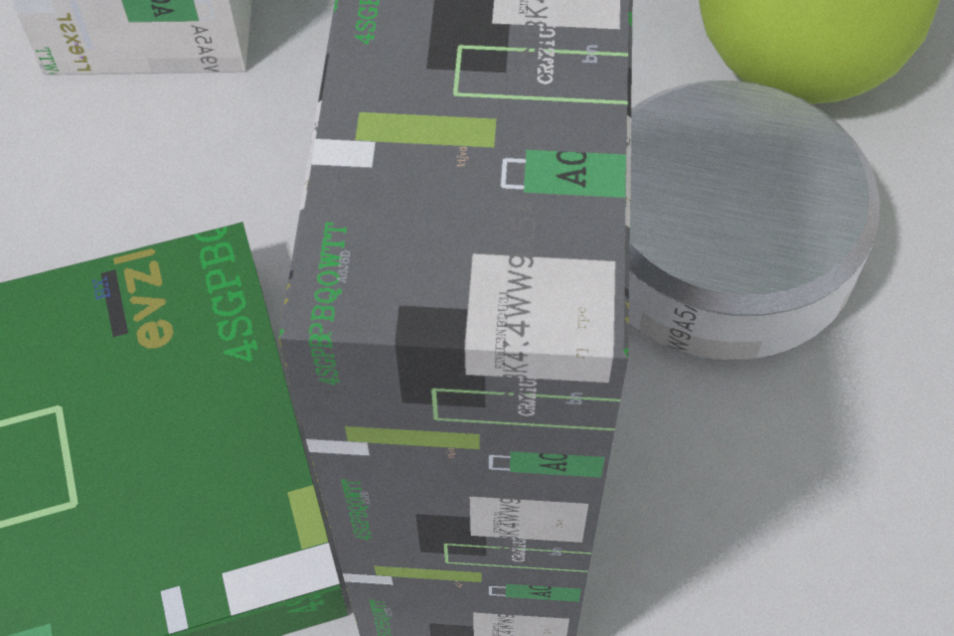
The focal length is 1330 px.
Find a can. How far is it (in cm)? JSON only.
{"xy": [743, 220], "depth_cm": 38.3}
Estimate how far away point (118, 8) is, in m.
0.431
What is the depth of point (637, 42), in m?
0.465
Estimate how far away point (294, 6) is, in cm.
47.4
